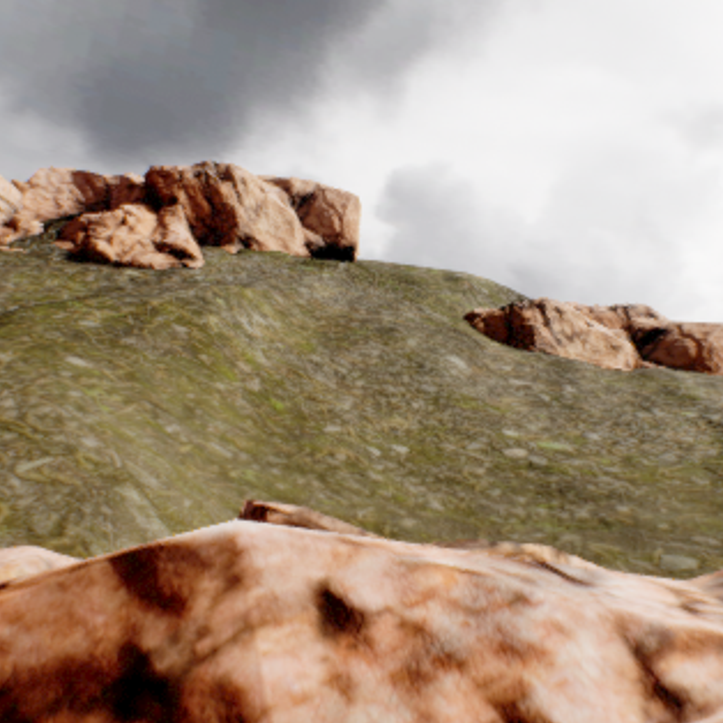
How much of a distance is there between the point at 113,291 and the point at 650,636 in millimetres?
66319

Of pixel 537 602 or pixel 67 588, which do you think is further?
pixel 537 602

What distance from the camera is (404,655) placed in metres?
4.66

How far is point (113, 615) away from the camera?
4.66 meters

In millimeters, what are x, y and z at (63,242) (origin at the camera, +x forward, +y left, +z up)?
(76954, 29761, 12167)

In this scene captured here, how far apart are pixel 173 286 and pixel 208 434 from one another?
1609 inches

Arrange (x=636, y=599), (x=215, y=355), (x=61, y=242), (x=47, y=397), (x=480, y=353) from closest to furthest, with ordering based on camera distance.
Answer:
(x=636, y=599) → (x=47, y=397) → (x=215, y=355) → (x=480, y=353) → (x=61, y=242)

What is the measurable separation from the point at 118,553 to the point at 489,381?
46715 millimetres

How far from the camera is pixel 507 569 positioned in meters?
5.63

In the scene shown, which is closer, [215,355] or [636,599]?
[636,599]

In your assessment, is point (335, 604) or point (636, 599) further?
point (636, 599)

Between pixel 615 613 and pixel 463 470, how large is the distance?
91.9 feet

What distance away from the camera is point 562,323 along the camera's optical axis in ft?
219

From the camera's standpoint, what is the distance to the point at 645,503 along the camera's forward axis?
94.5 feet

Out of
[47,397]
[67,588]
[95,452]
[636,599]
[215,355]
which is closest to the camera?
[67,588]

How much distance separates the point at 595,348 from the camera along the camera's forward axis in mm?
63838

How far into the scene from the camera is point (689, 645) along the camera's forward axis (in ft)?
16.8

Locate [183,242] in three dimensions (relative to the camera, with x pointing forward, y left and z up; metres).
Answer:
(76.17, 17.78, 12.19)

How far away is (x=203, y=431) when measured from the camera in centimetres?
3015

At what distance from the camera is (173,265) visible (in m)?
75.0

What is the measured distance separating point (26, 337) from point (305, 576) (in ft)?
105

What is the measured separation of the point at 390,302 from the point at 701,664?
227 feet

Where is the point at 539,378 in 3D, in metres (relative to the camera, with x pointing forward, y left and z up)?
(52.81, -13.15, -1.20)
